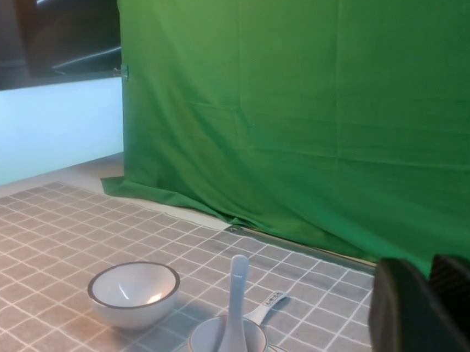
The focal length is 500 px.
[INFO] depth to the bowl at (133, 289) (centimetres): 66.0
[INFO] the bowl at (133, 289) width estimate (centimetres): 10.7
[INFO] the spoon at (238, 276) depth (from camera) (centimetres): 49.3
